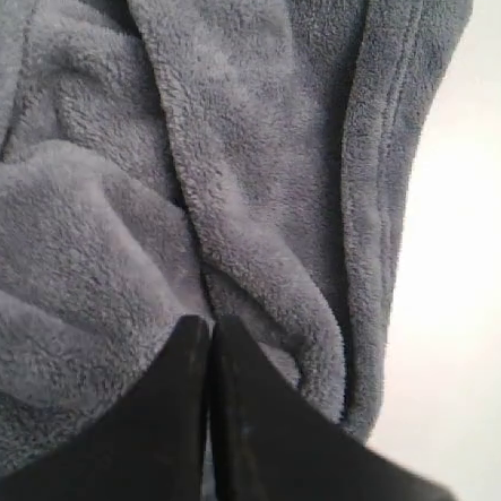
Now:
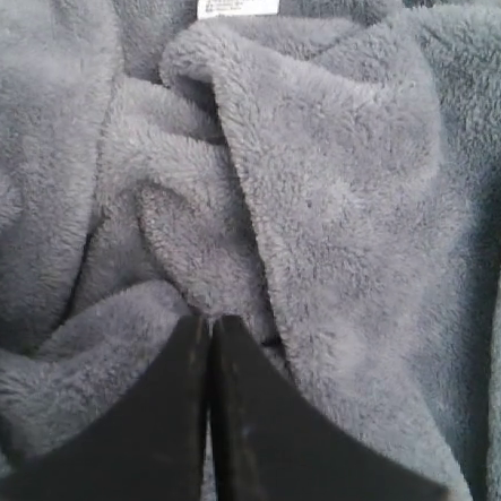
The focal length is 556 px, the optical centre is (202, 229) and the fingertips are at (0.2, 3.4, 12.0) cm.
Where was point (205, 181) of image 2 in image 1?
[116, 56]
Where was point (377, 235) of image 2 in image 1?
[250, 98]
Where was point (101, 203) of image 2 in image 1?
[24, 92]
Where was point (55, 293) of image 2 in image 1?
out of view
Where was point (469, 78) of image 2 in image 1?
out of view
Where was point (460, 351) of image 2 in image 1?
[321, 225]
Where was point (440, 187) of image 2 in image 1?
[295, 84]
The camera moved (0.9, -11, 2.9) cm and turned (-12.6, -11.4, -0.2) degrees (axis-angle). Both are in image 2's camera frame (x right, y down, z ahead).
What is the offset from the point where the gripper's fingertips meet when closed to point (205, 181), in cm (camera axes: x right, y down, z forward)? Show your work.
Same point in image 1: (116, 56)
Lens distortion: small
Corrected for the turn = (116, 56) rotated by (12.6, 11.4, 0.2) degrees = (226, -88)
Parallax in y = -88 − 181 = -269 px
Pixels from centre = -88 − 229 = -317 px
Depth = (focal length × move down − pixels from centre × move ahead) / parallax = (556 × (-11) − (-317) × 2.9) / (-269) = (-6116 − (-919.3)) / (-269) = -5196.7 / (-269) = 19.3 cm
Right of the camera = (x − centre x) × depth / focal length = (205 − 202) × 19.3 / 556 = 0.1 cm
Down from the camera = (y − centre y) × depth / focal length = (181 − 229) × 19.3 / 556 = -1.7 cm
From the fingertips = (right, down, depth) − fingertips = (0.1, -1.7, 19.3) − (0.2, 3.4, 12.0) = (-0.1, -5.1, 7.3) cm
Between the fingers? no
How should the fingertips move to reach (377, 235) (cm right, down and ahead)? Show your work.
Same point in image 1: (250, 98)
Lens distortion: small
Corrected for the turn = (250, 98) rotated by (12.6, 11.4, 0.2) degrees = (375, -49)
Parallax in y = -49 − 235 = -284 px
Pixels from centre = -49 − 229 = -278 px
Depth = (focal length × move down − pixels from centre × move ahead) / parallax = (556 × (-11) − (-278) × 2.9) / (-284) = (-6116 − (-806.2)) / (-284) = -5309.8 / (-284) = 18.7 cm
Right of the camera = (x − centre x) × depth / focal length = (377 − 202) × 18.7 / 556 = 5.9 cm
Down from the camera = (y − centre y) × depth / focal length = (235 − 229) × 18.7 / 556 = 0.2 cm
From the fingertips = (right, down, depth) − fingertips = (5.9, 0.2, 18.7) − (0.2, 3.4, 12.0) = (5.7, -3.2, 6.7) cm
Between the fingers? no
